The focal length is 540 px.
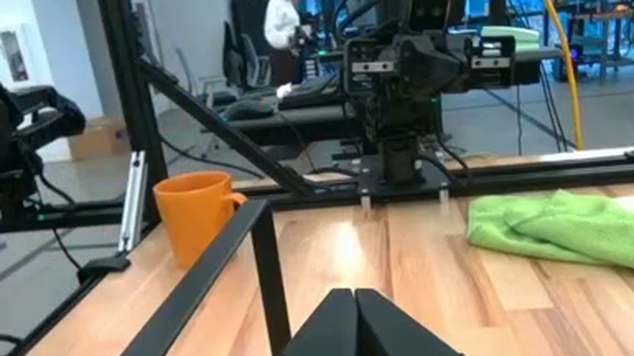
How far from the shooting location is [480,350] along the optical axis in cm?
40.9

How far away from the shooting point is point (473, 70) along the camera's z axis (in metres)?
0.597

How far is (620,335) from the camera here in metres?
0.408

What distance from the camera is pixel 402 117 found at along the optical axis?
73.7 centimetres

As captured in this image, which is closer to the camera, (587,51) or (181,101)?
(181,101)

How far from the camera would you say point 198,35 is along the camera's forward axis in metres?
5.474

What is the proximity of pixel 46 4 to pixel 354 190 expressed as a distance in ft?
16.417

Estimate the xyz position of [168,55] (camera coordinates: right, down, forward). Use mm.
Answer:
(-1515, -1242, 5518)

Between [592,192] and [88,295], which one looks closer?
[88,295]

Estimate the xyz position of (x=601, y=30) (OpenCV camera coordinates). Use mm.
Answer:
(2529, -1301, 4842)

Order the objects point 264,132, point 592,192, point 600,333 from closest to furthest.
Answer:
point 600,333 < point 592,192 < point 264,132

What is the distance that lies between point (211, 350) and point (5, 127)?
19.74 inches

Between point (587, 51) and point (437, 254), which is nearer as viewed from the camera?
point (437, 254)

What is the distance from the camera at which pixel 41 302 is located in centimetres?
64.9

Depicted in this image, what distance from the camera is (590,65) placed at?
500.5cm

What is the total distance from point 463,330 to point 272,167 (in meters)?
0.438

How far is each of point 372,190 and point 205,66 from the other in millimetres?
5019

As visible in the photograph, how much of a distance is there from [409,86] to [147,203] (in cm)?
43.9

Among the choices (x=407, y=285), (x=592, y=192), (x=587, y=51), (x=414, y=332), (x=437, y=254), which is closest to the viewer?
(x=414, y=332)

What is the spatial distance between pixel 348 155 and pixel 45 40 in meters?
4.549

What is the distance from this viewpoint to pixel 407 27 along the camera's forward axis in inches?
24.41

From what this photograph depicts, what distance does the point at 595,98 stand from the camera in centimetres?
478.7

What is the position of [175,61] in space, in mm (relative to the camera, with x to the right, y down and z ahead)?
(-1439, -1168, 5482)
